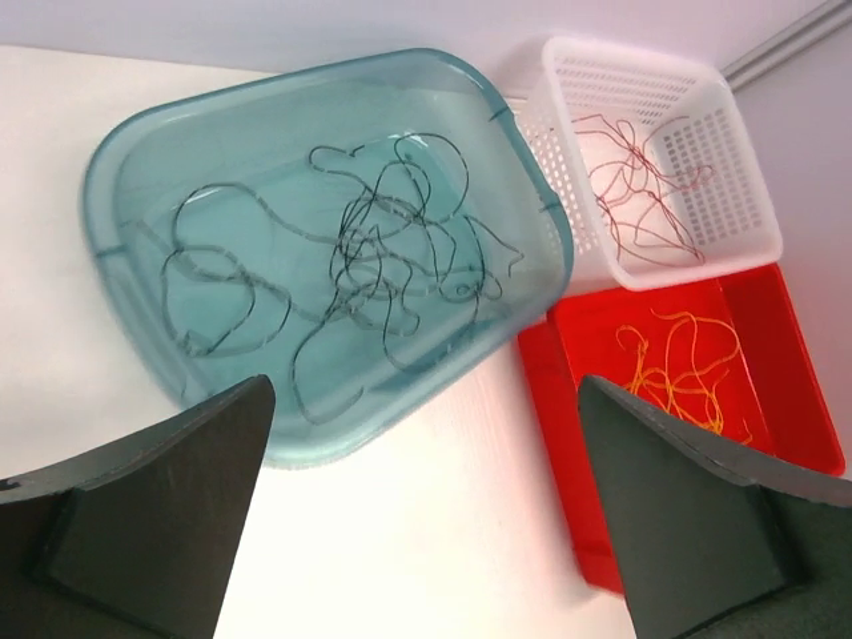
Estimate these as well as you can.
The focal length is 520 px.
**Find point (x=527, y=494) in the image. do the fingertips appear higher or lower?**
higher

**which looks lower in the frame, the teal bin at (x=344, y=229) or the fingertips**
the fingertips

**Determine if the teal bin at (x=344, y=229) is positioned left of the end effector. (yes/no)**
yes

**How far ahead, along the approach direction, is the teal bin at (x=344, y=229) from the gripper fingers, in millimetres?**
281 mm

